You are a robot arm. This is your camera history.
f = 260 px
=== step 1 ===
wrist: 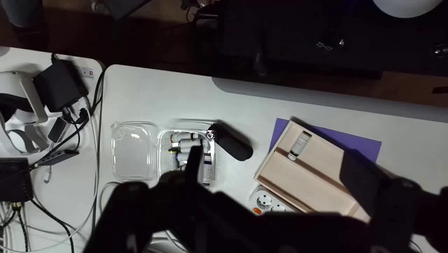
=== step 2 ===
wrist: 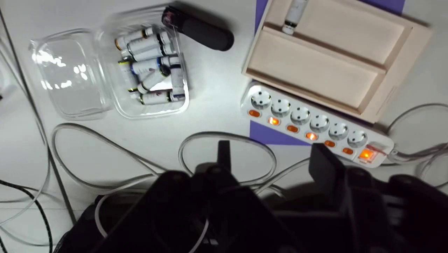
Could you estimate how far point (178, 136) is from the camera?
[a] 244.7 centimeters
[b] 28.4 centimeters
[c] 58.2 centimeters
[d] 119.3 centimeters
[c] 58.2 centimeters
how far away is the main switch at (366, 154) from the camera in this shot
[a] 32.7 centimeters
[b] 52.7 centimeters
[b] 52.7 centimeters
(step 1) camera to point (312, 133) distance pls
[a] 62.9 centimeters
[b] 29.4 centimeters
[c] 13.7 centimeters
[a] 62.9 centimeters
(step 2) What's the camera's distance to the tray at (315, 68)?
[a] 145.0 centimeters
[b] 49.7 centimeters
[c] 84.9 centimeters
[b] 49.7 centimeters
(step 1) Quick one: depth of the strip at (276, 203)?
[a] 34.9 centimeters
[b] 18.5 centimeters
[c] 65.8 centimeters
[c] 65.8 centimeters
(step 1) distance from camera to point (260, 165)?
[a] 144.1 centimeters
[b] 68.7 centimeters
[b] 68.7 centimeters
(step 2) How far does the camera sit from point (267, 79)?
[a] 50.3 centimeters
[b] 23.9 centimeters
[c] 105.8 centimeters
[a] 50.3 centimeters
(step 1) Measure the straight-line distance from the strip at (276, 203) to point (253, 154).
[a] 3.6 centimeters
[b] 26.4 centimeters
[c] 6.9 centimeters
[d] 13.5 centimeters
[d] 13.5 centimeters
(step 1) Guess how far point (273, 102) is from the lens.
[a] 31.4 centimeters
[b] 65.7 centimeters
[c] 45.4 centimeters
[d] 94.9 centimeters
[b] 65.7 centimeters
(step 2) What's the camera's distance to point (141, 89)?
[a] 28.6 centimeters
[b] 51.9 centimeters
[b] 51.9 centimeters
